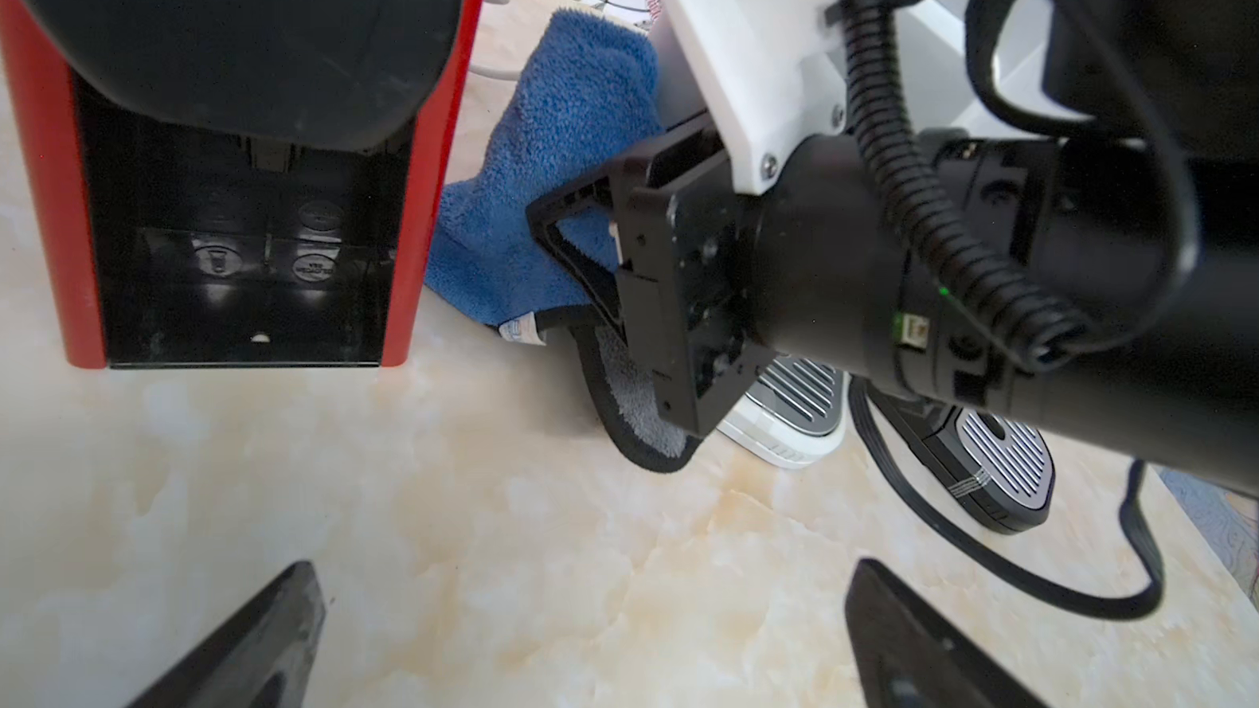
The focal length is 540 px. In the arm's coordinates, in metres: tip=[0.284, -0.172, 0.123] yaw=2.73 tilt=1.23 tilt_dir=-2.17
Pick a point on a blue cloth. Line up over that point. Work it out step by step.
Blue cloth: pixel (581, 107)
Spot straight below the gripper: (428, 677)
Error right in the image: about -0.005 m (as if seen from straight overhead; perspective puts the point's pixel right of the landing spot)
Error up in the image: about 0.132 m
Image right, in the arm's axes = (cos(yaw), sin(yaw)) = (cos(2.73), sin(2.73)) = (-0.916, 0.400)
Image up, in the arm's axes = (-sin(yaw), cos(yaw)) = (-0.400, -0.916)
Move = error right * image right + error up * image up = -0.005 * (-0.916, 0.400) + 0.132 * (-0.400, -0.916) = (-0.048, -0.123) m
New position = tip + move = (0.284, -0.172) + (-0.048, -0.123) = (0.236, -0.295) m
Length of the move = sqrt((-0.048)^2 + (-0.123)^2) = 0.132 m
Lined up already (within 0.02 m)? 0.132 >= 0.02, so no
